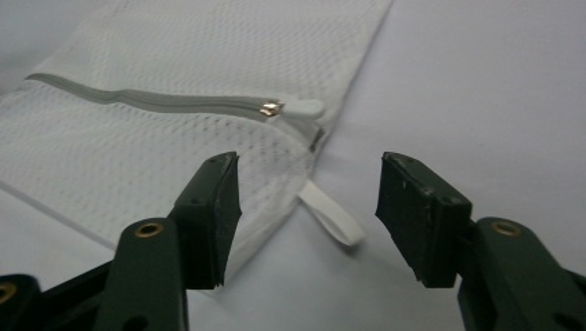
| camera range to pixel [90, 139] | 21 centimetres |
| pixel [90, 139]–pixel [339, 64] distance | 18 centimetres |
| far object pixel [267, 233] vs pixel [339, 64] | pixel [339, 64] |
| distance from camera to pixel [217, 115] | 18 centimetres |
